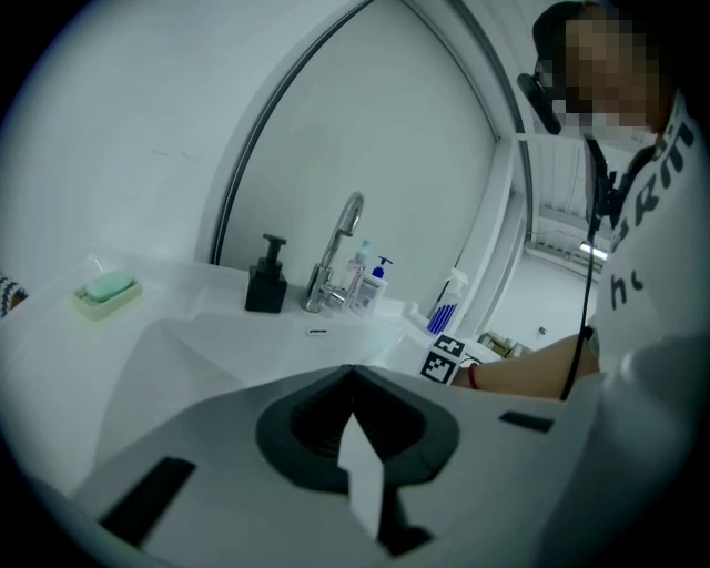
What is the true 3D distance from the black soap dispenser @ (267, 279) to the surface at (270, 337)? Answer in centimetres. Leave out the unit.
11.2

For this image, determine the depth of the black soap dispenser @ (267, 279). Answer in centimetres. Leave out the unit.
27.4

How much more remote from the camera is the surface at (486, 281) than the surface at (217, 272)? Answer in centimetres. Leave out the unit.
156.0

